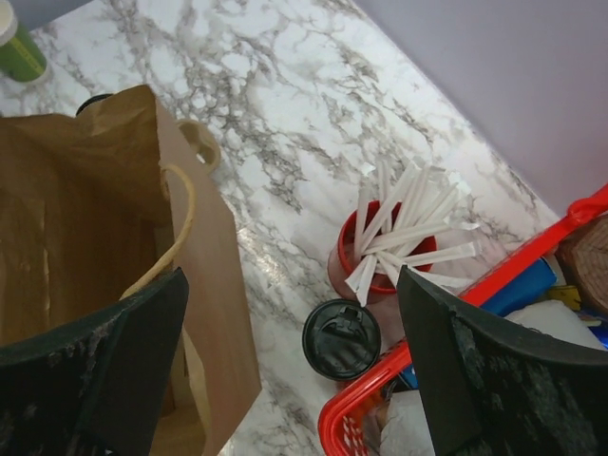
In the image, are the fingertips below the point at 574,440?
No
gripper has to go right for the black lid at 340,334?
Yes
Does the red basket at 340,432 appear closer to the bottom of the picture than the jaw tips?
Yes
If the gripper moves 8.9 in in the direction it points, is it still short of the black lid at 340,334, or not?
No
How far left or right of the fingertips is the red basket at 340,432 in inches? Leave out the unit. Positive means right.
1.3
